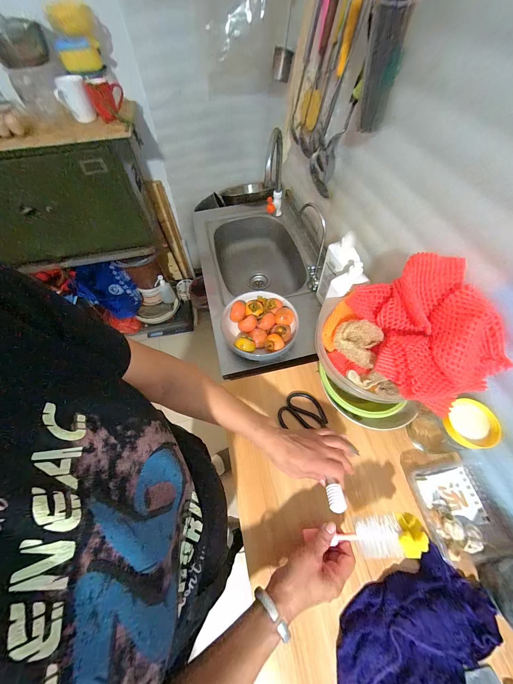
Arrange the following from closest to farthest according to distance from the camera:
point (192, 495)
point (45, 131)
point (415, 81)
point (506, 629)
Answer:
point (192, 495), point (415, 81), point (506, 629), point (45, 131)

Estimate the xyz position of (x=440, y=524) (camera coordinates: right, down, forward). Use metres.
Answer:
(0.325, 0.321, 0.414)

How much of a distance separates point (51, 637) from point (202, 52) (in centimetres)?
86.6

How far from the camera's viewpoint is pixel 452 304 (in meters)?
0.371

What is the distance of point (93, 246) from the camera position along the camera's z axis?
0.882 m

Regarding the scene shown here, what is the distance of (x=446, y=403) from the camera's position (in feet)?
1.277

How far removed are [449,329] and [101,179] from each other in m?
1.000

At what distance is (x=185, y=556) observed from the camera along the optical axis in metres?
0.257

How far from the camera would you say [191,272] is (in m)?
1.451

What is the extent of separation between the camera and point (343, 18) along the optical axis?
1.215ft

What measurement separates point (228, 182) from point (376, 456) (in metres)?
1.221

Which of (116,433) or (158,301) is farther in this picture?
(158,301)

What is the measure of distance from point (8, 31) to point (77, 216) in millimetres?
389

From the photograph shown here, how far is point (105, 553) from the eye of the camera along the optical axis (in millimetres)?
165

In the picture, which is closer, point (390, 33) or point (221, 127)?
point (390, 33)

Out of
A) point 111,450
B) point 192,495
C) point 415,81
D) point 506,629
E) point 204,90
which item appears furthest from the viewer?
point 204,90

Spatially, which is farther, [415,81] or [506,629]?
[506,629]

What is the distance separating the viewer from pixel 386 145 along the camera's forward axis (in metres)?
0.446

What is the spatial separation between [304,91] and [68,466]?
790mm

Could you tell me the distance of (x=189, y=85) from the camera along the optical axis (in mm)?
616

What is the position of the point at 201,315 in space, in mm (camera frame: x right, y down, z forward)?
(-360, -177, 1542)

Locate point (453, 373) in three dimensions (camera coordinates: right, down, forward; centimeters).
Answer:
(30.1, 4.8, 36.0)

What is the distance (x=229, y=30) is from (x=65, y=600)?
80.4cm
